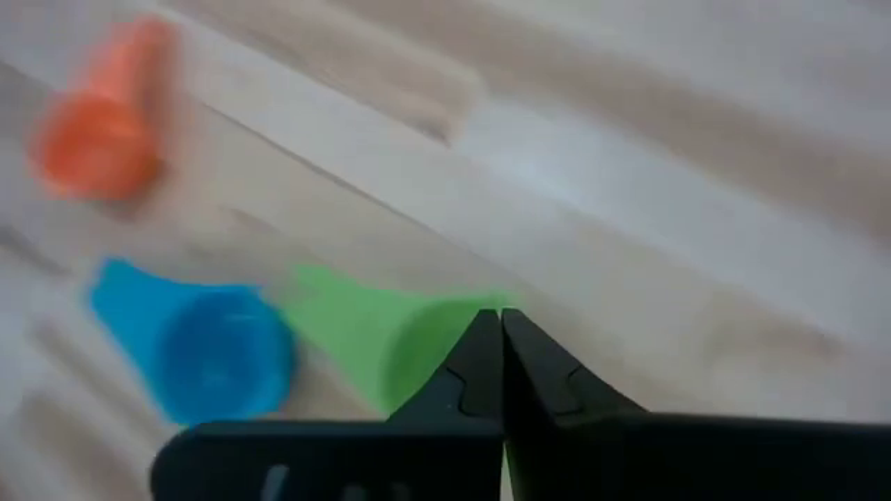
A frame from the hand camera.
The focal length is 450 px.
**Reading the objects left to right like words in a sentence, does the green cup located at column 387, row 333 come before or after the light blue cup located at column 205, row 340?**
after

**After rotating the image 360 degrees, does the light blue cup located at column 205, row 340 appear to the left of the green cup located at column 387, row 333?**
yes

